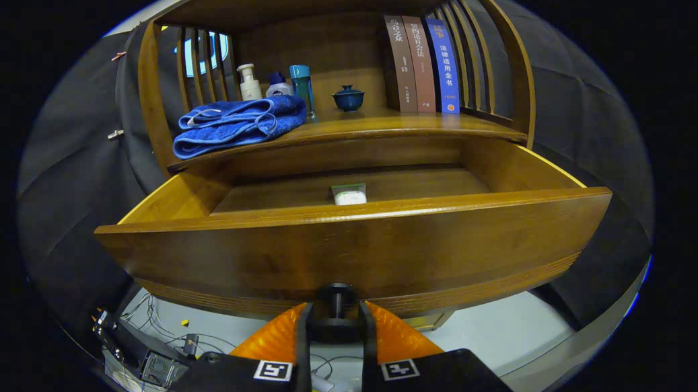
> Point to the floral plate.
not visible
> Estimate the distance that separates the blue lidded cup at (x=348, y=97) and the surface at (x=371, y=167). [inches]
6.7
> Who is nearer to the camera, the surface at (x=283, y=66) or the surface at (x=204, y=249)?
surface at (x=204, y=249)
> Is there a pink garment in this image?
no
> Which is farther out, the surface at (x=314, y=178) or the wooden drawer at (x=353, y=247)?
surface at (x=314, y=178)
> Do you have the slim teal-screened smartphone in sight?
no
